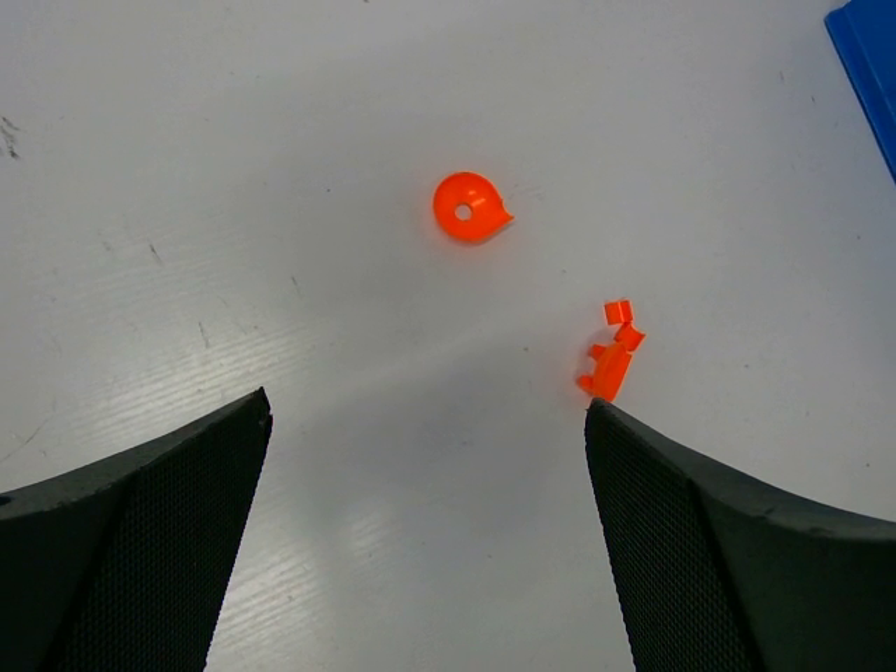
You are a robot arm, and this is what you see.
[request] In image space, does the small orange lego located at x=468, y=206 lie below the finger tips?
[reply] nope
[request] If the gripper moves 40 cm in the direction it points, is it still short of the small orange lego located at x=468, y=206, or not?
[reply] nope
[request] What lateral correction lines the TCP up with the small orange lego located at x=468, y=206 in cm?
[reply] right by 1.8 cm
